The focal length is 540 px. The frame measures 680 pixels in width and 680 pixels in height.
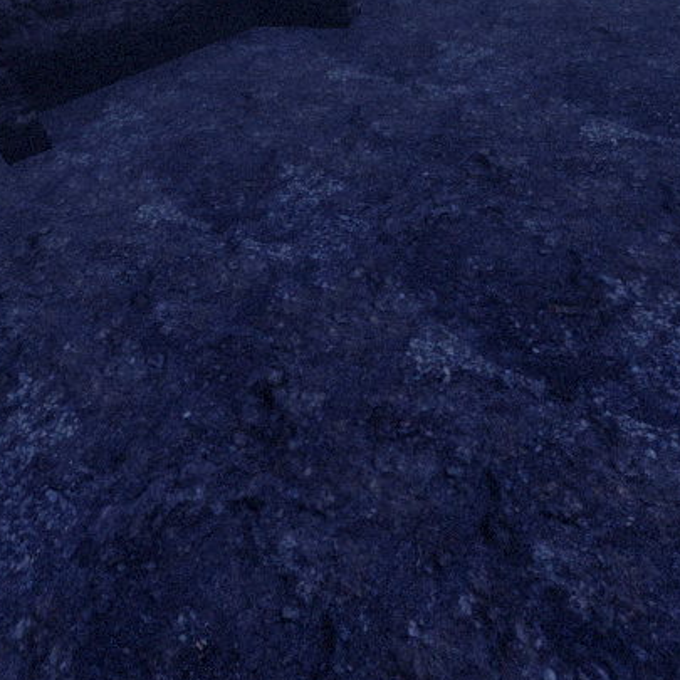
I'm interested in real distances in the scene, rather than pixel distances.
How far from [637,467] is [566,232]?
2.10 m

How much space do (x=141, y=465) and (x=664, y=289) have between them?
4.02 meters

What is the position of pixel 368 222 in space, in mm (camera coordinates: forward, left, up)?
(5010, -249, 1129)

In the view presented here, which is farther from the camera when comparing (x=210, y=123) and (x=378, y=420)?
(x=210, y=123)

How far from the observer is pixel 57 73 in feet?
22.9

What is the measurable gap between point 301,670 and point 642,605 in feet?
5.77

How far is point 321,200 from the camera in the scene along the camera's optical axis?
528 cm

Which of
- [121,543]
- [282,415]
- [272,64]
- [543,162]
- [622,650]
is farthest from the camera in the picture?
[272,64]

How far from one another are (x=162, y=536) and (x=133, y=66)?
707 centimetres

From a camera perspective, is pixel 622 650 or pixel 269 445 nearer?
pixel 622 650

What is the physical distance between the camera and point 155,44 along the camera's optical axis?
7.51 m

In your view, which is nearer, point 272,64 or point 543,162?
point 543,162

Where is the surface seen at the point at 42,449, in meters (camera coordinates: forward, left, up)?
(3.81, 2.16, -0.77)

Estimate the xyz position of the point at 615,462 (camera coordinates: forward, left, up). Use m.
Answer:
(3.46, -1.63, -0.71)

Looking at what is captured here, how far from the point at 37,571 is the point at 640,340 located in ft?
13.9

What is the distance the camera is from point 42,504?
11.7 ft

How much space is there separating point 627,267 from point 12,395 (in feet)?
16.3

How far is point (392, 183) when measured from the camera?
534 cm

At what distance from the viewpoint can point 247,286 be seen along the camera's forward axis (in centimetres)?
463

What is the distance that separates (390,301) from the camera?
4389 mm

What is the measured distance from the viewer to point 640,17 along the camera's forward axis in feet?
23.1

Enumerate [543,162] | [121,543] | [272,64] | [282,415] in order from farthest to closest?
1. [272,64]
2. [543,162]
3. [282,415]
4. [121,543]

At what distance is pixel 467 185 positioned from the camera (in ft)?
17.1
